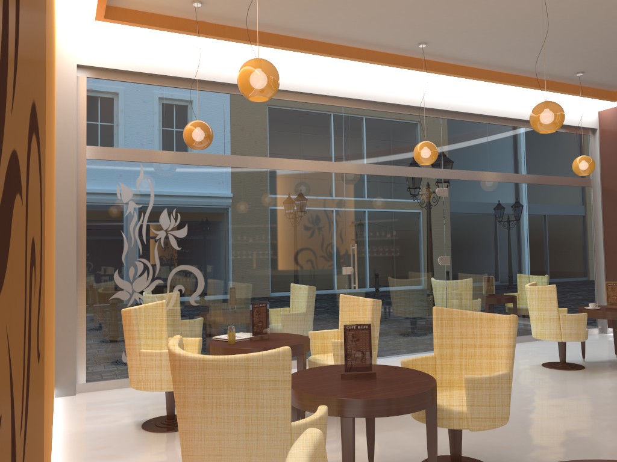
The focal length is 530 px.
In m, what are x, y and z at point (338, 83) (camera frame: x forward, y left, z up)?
(7.06, -0.40, 1.95)

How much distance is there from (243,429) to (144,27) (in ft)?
15.7

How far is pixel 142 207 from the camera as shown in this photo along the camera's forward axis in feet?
19.7

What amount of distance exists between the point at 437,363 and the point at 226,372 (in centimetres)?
205

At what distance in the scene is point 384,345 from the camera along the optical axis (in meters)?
7.24

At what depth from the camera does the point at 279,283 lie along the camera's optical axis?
6.65m

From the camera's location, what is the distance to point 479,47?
265 inches

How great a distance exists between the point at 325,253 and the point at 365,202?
0.92m

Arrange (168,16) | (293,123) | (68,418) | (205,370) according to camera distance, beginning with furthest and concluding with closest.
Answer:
(293,123) > (168,16) > (68,418) > (205,370)

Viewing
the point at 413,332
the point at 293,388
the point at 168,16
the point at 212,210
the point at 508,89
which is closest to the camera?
the point at 293,388

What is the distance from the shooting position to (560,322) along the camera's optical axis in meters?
6.24

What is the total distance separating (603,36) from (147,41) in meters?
5.41

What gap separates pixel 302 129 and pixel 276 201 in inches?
40.3

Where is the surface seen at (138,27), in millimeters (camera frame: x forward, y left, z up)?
(5701, 1816, 2176)

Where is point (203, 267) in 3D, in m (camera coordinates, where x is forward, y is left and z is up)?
(6.26, 1.23, -0.43)

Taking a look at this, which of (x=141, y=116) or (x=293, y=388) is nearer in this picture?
(x=293, y=388)

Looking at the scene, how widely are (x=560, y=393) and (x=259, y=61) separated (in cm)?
428

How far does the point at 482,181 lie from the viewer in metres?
8.13

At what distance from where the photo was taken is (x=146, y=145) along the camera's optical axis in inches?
239

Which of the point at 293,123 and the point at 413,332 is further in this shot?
the point at 413,332

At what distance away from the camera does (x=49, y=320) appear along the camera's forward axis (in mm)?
2769

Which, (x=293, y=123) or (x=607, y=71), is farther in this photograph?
(x=607, y=71)

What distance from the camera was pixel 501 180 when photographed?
27.2ft
